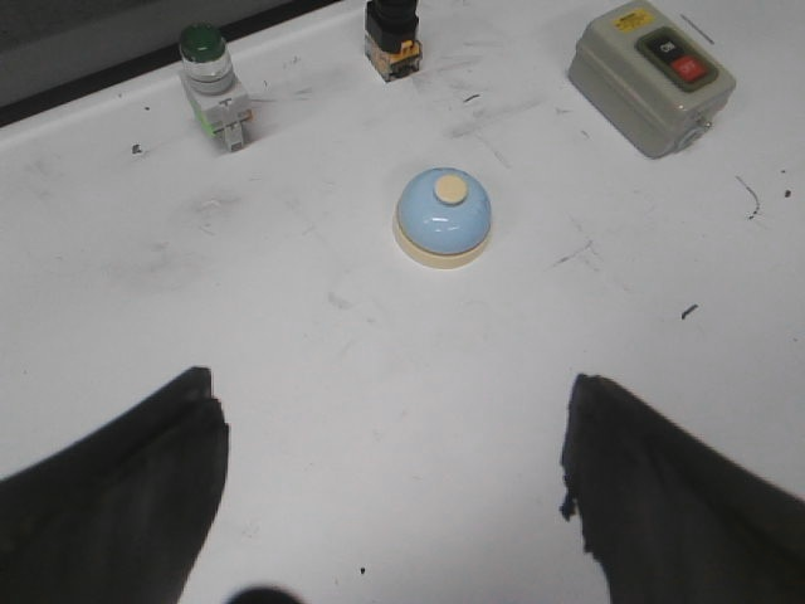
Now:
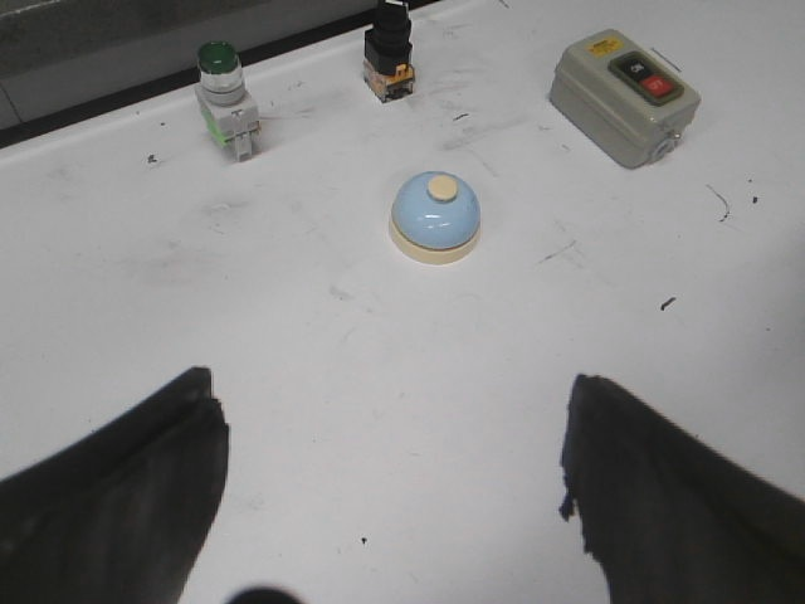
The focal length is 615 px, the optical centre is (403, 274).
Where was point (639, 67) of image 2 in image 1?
[670, 46]
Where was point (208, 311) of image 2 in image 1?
[199, 322]
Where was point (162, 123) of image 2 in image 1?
[147, 108]
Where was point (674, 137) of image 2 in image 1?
[705, 126]
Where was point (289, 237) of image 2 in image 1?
[285, 238]
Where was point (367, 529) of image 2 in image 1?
[366, 558]
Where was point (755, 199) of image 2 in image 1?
[788, 193]
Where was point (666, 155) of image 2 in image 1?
[693, 142]
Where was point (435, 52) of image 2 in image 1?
[444, 21]
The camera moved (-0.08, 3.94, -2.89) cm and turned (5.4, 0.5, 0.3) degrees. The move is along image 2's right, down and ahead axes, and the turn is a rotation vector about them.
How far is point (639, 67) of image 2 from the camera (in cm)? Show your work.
Same point in image 1: (670, 46)
Lens distortion: small
Without the rotation = (670, 46) rotated by (-5.4, -0.5, -0.3) degrees = (655, 109)
Parallax in y = 109 - 67 = 42 px
Pixels from centre = 109 - 274 = -165 px
Depth = (focal length * move down - pixels from centre * move ahead) / parallax = (615 * 3.94 - (-165) * (-2.89)) / 42 = (2423.1 - 476.85) / 42 = 1946.25 / 42 = 46.3 cm
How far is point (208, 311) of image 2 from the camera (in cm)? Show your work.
Same point in image 1: (199, 322)
Lens distortion: small
Without the rotation = (199, 322) rotated by (-5.4, -0.5, -0.3) degrees = (191, 382)
Parallax in y = 382 - 311 = 71 px
Pixels from centre = 382 - 274 = 108 px
Depth = (focal length * move down - pixels from centre * move ahead) / parallax = (615 * 3.94 - 108 * (-2.89)) / 71 = (2423.1 - (-312.12)) / 71 = 2735.22 / 71 = 38.5 cm
